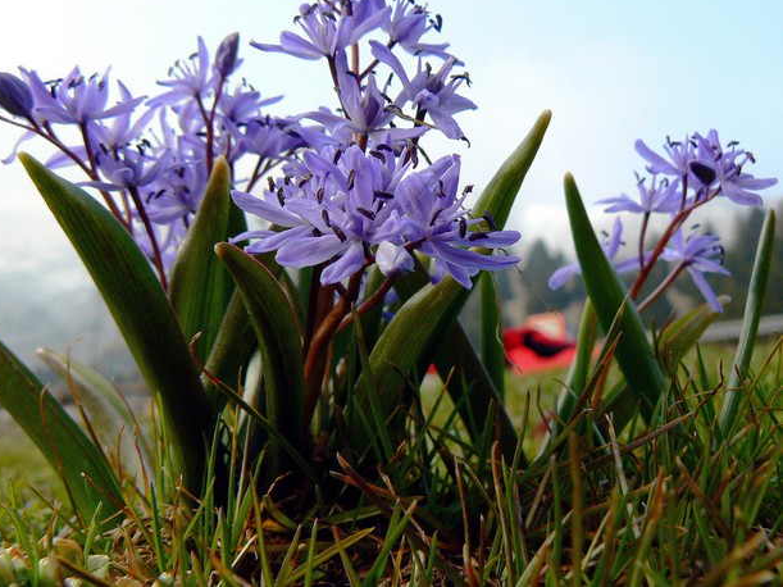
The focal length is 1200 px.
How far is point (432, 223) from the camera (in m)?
0.236
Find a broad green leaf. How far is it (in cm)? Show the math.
Position in the image: (455, 300)
Edge pixels: (391, 408), (547, 110)
Span in pixels = sqrt((547 - 391)^2 + (408 - 110)^2) = 336 px
Actual span: about 8.0 cm
Distance = focal length * actual span / span in pixels = 1200 * 8.0 / 336 = 28.6 cm
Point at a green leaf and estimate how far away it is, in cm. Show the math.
Position in the image: (135, 310)
Edge pixels: (24, 154), (201, 474)
Span in pixels = sqrt((201 - 24)^2 + (474 - 154)^2) = 366 px
Actual span: about 8.5 cm
Distance = focal length * actual span / span in pixels = 1200 * 8.5 / 366 = 27.9 cm
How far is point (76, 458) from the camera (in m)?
0.306
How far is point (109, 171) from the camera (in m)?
0.291
